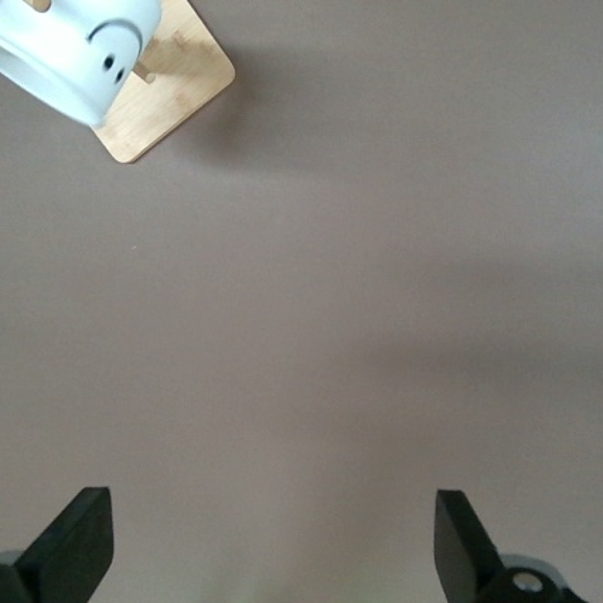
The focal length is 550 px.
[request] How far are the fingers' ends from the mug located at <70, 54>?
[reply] Looks like 278 millimetres.
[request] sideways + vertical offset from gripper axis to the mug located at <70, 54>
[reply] The gripper should go 123 millimetres to the left and 193 millimetres up.
